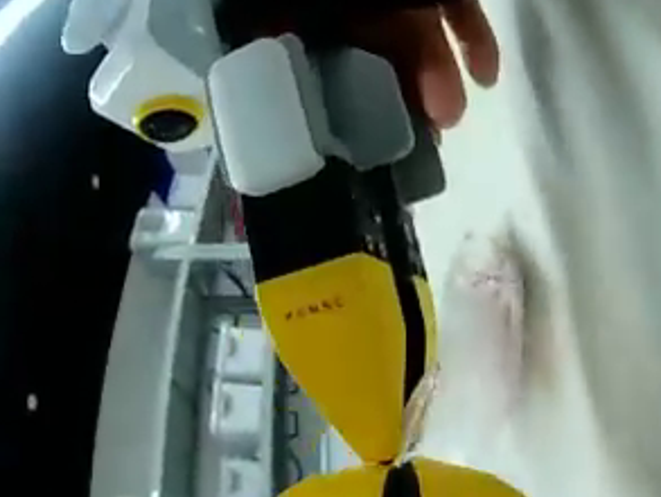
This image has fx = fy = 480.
<question>I'm trying to tell which is farther from the camera, point (82, 136) or point (183, 405).</question>
<answer>Point (82, 136).</answer>
<question>When you look at this picture and think about how far things are from the camera, which would you say is nearer, point (168, 294) or point (395, 116)?</question>
<answer>Point (395, 116).</answer>
<question>How much is the distance from point (294, 303) to point (429, 46)?</question>
<answer>0.10 m.</answer>
<question>Has point (294, 303) got more than 0.07 m of space between it and the camera?</question>
<answer>Yep.</answer>
